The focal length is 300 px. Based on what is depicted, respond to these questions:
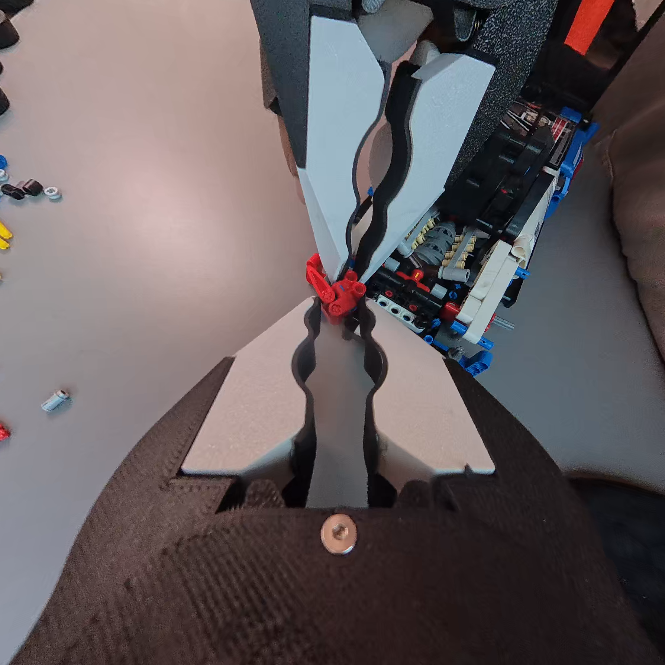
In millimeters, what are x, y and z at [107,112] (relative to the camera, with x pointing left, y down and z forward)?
(181, -178, 248)

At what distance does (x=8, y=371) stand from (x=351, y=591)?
0.666ft

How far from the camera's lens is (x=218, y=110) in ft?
0.87

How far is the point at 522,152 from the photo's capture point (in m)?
0.14

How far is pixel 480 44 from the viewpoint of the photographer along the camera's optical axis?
94mm

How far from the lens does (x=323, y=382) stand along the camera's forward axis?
0.562 feet

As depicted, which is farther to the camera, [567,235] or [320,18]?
[567,235]

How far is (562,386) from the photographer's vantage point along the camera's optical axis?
0.18 meters

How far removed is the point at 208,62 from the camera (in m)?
0.29

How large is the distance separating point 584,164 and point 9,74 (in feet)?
1.70

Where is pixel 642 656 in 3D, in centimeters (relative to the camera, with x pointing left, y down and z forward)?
(-4.3, 4.5, 4.0)

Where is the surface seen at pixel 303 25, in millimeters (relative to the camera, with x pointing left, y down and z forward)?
(8, -87, 84)

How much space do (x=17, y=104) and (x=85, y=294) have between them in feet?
0.64

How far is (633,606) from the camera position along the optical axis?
12.5cm

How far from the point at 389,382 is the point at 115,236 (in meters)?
0.21

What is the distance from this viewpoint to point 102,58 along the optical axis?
277 mm

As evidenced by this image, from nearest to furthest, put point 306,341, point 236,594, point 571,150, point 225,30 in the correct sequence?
point 236,594, point 306,341, point 571,150, point 225,30

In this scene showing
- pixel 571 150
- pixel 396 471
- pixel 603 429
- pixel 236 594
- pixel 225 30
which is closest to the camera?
pixel 236 594

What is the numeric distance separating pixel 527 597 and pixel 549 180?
0.20 meters

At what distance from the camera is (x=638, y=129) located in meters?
0.24

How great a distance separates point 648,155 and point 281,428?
0.34 m

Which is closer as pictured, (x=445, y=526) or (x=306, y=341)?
(x=445, y=526)

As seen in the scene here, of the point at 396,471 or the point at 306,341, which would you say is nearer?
the point at 396,471
